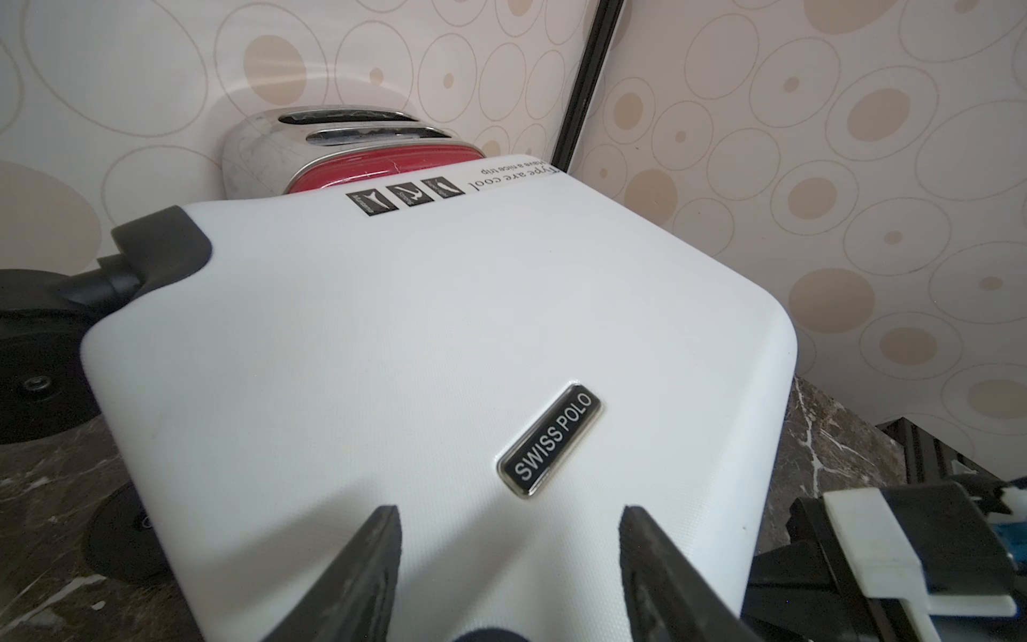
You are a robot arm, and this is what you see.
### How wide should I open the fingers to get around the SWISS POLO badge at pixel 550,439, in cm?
1.5 cm.

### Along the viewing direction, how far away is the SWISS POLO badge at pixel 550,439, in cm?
13.8 cm.

